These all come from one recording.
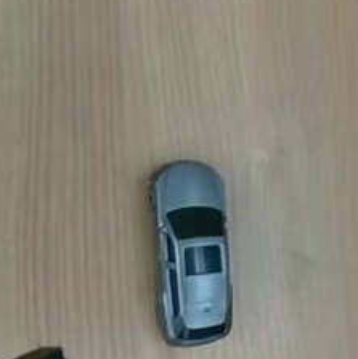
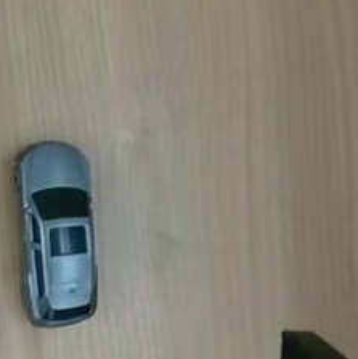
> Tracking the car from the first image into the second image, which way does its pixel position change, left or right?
left
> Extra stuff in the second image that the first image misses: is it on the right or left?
right
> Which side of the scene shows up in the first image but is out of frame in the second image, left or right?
left
